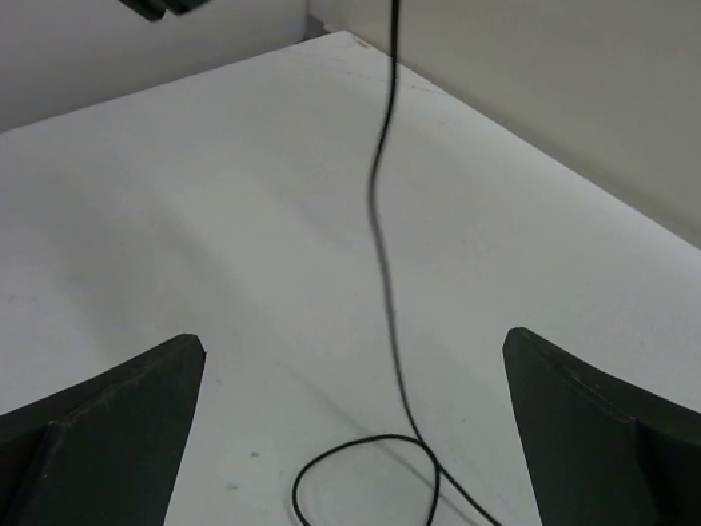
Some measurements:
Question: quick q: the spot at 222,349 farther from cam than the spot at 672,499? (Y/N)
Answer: Y

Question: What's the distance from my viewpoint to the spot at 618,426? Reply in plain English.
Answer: 8.0 cm from the camera.

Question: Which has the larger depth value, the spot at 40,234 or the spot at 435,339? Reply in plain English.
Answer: The spot at 40,234 is deeper.

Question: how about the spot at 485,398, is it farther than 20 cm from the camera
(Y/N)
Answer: Y

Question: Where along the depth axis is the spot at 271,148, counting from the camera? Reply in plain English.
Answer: 64.3 cm, roughly.

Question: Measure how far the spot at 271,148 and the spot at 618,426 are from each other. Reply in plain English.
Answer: The distance is about 60.2 cm.

